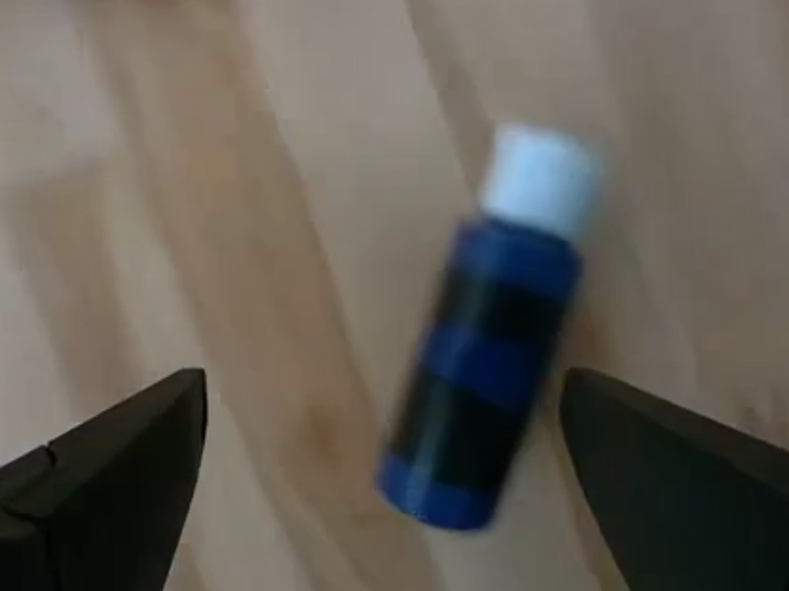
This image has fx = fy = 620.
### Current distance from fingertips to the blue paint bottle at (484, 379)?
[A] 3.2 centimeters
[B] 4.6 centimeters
B

